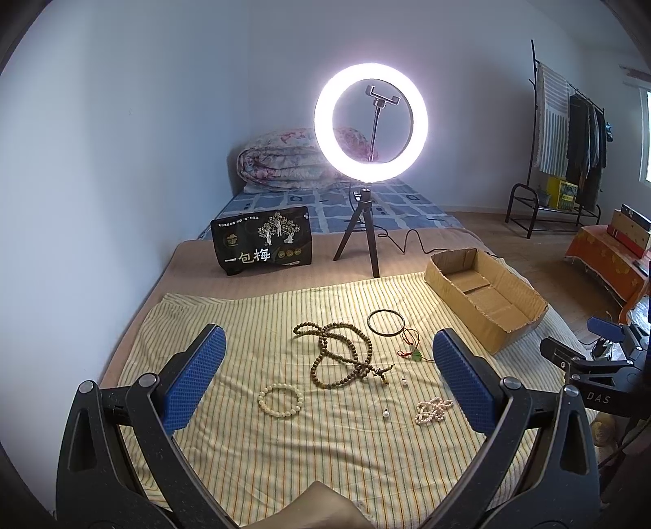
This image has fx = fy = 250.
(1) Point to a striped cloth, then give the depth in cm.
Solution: (326,460), 23.1 centimetres
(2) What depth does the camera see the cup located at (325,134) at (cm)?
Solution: I can't spot any cup.
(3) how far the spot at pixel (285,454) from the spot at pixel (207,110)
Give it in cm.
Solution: 113.4 centimetres
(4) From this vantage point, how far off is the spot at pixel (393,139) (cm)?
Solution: 167.5 centimetres
